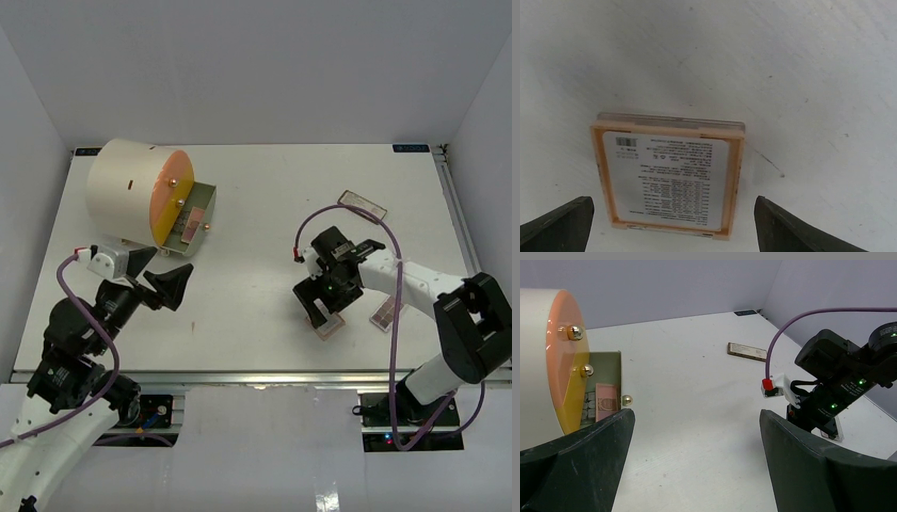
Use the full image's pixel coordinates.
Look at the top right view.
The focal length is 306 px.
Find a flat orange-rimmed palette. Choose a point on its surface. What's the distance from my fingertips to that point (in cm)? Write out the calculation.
Where the fingertips would meet: pixel (673, 204), depth ≈ 14.9 cm
Flat orange-rimmed palette: pixel (666, 177), depth ≈ 15.2 cm
Forward = object depth - fingertip depth = 15.2 - 14.9 = 0.3 cm
Right of the fingertips ≈ -0.3 cm
Down from the fingertips ≈ -1.3 cm
Distance = sqrt(forward^2 + right^2 + down^2) = sqrt(0.3^2 + (-0.3)^2 + (-1.3)^2) = 1.4 cm
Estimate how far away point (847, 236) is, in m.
0.174
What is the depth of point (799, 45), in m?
0.115
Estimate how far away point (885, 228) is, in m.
0.166
